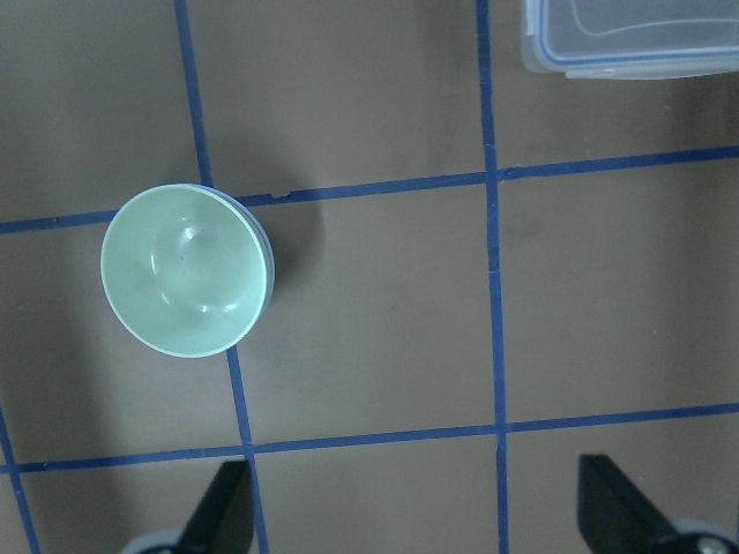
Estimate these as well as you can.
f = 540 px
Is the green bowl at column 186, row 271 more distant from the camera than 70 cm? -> no
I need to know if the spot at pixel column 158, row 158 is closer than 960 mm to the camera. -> yes
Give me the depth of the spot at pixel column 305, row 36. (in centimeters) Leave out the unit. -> 43.8
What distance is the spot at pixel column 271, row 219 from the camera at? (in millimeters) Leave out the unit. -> 474
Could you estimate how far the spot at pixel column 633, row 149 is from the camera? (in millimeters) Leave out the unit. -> 453
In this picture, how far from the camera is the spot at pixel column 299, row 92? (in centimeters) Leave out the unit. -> 44.9
